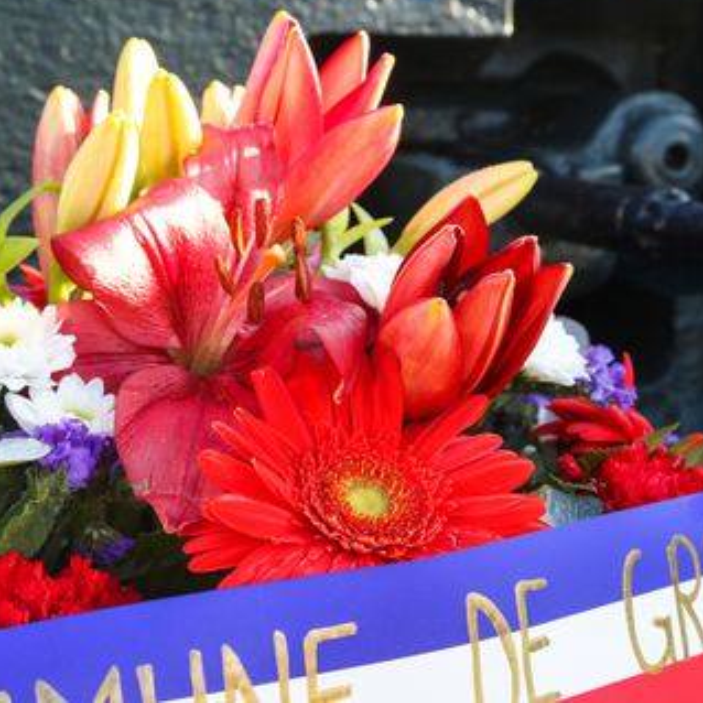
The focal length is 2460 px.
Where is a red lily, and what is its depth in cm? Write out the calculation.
Pixel: (195, 314)
Edges: (150, 503), (234, 133)
Apparent span = √((234 - 150)² + (503 - 133)²) = 379 px
True span ≈ 11.4 cm
Distance = focal length · true span / apparent span = 2460 · 11.4 / 379 = 74.0 cm
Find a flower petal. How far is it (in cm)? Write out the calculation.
Pixel: (155, 265)
Edges: (84, 289), (228, 239)
Apparent span = √((228 - 84)² + (289 - 239)²) = 152 px
True span ≈ 4.5 cm
Distance = focal length · true span / apparent span = 2460 · 4.5 / 152 = 72.8 cm
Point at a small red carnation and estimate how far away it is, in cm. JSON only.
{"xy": [12, 596], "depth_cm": 69.6}
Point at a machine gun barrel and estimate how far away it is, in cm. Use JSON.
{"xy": [666, 223], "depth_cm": 131.2}
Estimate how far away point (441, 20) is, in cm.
144.4
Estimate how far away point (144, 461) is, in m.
0.71
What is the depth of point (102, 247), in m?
0.71
